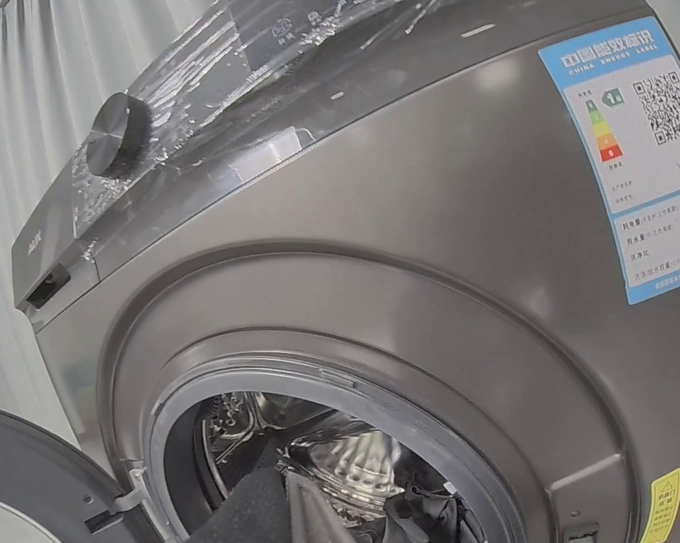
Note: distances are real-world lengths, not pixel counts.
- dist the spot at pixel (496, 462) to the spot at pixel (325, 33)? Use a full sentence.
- The vector from the spot at pixel (496, 462) to the spot at pixel (325, 33) has a length of 223 mm.
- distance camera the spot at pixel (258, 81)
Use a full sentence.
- Measured from the camera, the spot at pixel (258, 81) is 148 mm away.
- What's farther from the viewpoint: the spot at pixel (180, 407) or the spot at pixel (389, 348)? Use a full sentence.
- Comparing the spot at pixel (180, 407) with the spot at pixel (389, 348), the object at greater depth is the spot at pixel (180, 407).
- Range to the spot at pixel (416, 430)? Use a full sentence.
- The spot at pixel (416, 430) has a depth from the camera of 162 mm.
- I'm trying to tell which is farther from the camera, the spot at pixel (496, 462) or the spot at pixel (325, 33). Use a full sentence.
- In terms of distance to the camera, between the spot at pixel (496, 462) and the spot at pixel (325, 33) the larger belongs to the spot at pixel (496, 462).
